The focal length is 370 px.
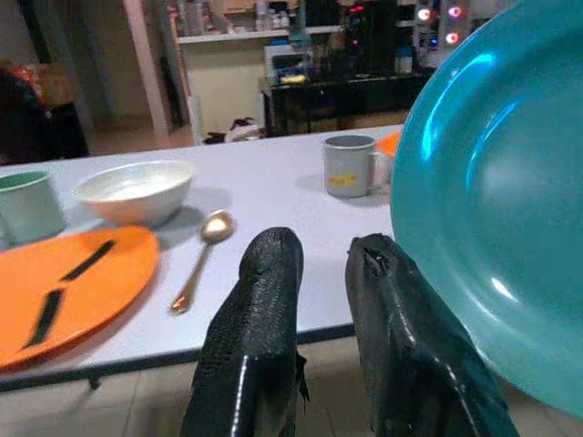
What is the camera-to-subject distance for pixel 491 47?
17.6cm

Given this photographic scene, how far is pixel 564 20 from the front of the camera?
164mm

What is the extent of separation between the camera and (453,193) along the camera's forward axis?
0.194 meters

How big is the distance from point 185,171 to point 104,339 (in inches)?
11.36

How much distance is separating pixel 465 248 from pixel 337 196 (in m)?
0.376

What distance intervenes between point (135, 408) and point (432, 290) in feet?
3.564

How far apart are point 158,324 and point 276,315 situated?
0.299 meters

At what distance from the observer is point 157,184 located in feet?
1.858

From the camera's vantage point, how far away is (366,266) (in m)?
0.081

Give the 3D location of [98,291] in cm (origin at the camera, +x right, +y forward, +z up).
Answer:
(-19.3, 36.6, -7.0)

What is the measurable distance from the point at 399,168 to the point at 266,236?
13.0cm

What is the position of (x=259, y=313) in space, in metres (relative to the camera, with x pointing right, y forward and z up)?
(-0.006, 0.064, -0.016)

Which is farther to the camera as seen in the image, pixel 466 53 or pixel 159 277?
pixel 159 277

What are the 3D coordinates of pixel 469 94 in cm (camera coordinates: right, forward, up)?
(8.7, 18.5, 6.3)

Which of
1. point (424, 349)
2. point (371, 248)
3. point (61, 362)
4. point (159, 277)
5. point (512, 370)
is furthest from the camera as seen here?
point (159, 277)

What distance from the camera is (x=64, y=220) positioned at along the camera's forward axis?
0.516 metres

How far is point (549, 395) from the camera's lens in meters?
0.150

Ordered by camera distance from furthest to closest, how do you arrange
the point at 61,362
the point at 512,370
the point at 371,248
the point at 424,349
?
1. the point at 61,362
2. the point at 512,370
3. the point at 371,248
4. the point at 424,349

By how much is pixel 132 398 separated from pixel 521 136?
1089mm

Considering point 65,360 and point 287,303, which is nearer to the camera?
point 287,303

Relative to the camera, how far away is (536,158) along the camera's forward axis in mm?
176

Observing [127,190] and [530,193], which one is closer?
[530,193]

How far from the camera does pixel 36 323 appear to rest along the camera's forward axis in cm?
32.9
